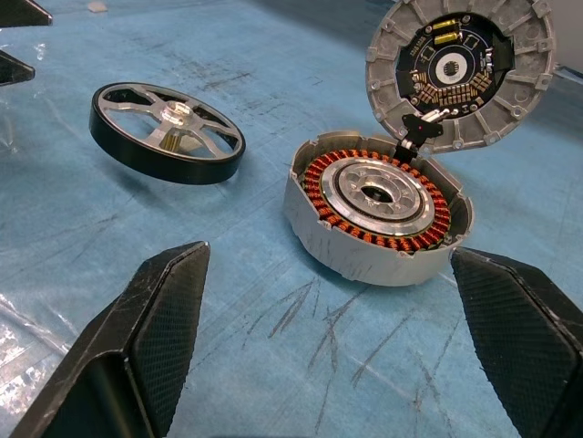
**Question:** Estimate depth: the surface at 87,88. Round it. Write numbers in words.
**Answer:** twenty-six centimetres

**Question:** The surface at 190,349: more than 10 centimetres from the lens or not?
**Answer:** no

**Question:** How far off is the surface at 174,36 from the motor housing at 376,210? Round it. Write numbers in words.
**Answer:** thirty centimetres

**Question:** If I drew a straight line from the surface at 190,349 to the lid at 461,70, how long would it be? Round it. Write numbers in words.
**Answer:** twenty centimetres

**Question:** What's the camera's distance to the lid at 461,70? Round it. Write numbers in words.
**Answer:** twenty centimetres

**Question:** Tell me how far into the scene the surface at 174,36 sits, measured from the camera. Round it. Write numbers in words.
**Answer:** thirty-five centimetres

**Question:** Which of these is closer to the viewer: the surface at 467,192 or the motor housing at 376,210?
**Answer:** the motor housing at 376,210

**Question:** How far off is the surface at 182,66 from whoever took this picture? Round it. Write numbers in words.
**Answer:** thirty-one centimetres

